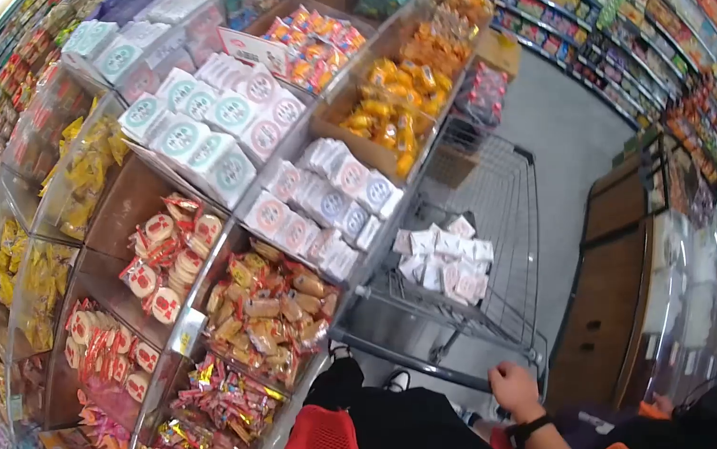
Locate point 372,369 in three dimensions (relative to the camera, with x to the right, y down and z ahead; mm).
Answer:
(67, 679, 1248)

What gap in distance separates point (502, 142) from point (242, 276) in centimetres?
98.8

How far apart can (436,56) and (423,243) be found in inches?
30.77

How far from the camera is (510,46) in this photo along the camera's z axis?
131.9cm

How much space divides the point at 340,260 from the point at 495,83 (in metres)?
1.072

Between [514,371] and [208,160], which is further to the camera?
[514,371]

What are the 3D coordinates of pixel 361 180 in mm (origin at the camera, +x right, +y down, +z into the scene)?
(7, -107, 701)

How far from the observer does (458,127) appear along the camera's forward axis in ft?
3.835

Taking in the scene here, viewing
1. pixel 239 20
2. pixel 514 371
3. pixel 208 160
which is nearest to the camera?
pixel 208 160

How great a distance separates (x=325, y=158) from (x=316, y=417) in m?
0.547

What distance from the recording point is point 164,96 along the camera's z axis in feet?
1.430

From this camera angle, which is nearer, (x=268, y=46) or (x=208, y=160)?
(x=208, y=160)

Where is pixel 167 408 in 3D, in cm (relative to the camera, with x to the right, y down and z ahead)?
(-51.2, 48.4, 53.5)

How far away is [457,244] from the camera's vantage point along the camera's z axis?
1.052 meters

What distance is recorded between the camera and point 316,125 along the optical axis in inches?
28.27

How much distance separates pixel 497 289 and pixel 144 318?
1.095 metres

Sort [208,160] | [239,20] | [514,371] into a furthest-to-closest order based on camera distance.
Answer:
[239,20] > [514,371] > [208,160]

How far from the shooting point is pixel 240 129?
513mm

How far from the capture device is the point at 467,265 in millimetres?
1018

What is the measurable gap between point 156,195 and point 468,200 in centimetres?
131.4

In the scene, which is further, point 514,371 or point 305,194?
point 305,194

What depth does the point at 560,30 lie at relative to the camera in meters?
2.032

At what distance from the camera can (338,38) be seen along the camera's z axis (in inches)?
26.03
